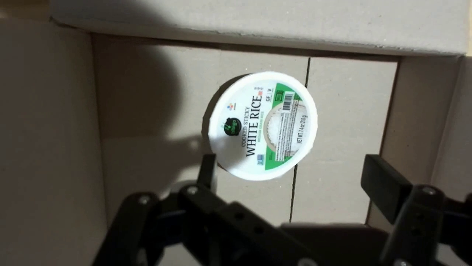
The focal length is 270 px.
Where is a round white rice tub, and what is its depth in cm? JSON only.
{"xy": [262, 127], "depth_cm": 33.3}
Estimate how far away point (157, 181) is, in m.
0.34
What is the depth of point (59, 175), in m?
0.22
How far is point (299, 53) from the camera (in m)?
0.34
